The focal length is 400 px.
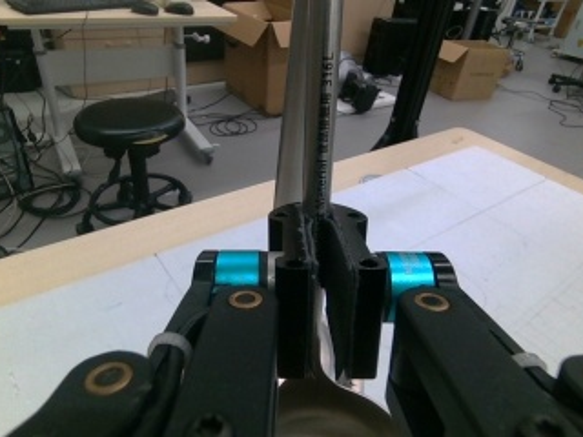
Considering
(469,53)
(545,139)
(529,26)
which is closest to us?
(545,139)

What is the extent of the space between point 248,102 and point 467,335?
2614 millimetres

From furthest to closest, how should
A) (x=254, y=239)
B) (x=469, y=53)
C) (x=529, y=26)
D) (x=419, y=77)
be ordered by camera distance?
(x=529, y=26), (x=469, y=53), (x=419, y=77), (x=254, y=239)

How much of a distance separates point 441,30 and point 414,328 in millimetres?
1636

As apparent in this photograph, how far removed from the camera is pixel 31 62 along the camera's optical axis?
7.213 ft

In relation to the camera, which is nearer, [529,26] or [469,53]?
[469,53]

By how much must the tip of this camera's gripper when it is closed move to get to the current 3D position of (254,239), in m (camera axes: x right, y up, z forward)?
(-0.047, -0.016, 0.326)

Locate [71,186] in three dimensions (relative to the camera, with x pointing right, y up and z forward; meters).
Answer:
(-0.866, 0.126, 1.520)

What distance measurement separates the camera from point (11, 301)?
34.3 centimetres

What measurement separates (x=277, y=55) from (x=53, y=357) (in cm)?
217.8

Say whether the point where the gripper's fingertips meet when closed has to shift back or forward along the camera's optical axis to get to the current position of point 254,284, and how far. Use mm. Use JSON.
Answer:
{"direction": "back", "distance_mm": 32}

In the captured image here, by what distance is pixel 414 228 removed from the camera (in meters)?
0.492

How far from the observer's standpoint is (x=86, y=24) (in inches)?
49.10

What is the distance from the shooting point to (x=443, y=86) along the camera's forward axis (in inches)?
122.97

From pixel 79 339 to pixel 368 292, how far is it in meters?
0.307

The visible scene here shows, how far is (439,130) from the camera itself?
259.9 cm

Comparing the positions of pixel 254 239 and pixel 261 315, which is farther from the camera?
pixel 254 239

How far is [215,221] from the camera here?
0.469 m

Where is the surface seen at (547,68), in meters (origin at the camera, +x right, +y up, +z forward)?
(2.764, 1.626, 4.360)

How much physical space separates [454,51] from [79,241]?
10.292 ft

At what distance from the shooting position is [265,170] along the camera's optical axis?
1.882 m

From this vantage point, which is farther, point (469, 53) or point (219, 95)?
point (469, 53)

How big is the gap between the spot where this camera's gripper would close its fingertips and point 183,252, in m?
0.319

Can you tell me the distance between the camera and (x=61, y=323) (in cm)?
32.0

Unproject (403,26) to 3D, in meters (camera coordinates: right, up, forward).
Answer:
(0.898, 1.546, 3.204)

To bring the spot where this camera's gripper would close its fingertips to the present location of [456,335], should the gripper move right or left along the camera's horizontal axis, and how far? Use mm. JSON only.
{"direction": "right", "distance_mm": 21}

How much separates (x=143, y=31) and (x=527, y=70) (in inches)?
158.08
